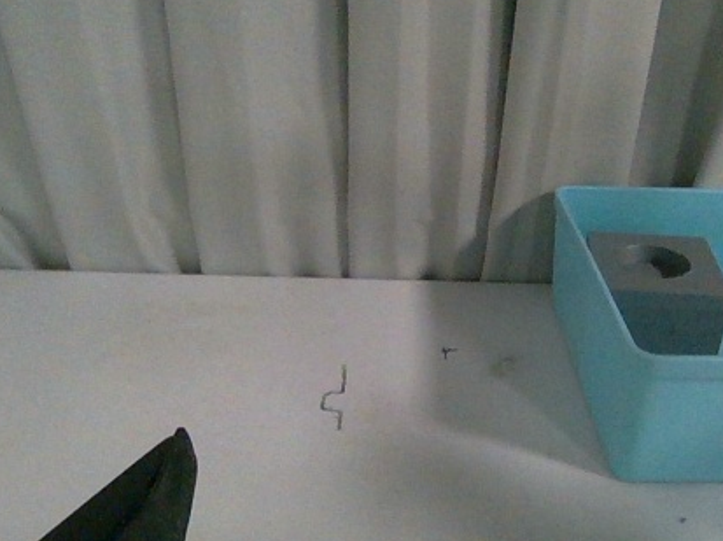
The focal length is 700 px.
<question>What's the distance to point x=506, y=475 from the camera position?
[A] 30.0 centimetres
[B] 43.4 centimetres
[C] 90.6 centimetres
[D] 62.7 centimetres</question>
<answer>B</answer>
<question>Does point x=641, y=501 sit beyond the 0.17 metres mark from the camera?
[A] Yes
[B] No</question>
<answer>A</answer>
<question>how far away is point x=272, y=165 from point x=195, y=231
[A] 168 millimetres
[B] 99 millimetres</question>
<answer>B</answer>
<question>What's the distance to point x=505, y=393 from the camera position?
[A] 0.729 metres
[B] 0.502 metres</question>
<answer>B</answer>
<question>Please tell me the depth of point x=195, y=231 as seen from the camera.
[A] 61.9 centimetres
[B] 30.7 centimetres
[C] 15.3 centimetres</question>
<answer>A</answer>
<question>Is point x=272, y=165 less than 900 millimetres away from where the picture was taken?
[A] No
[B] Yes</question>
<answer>B</answer>
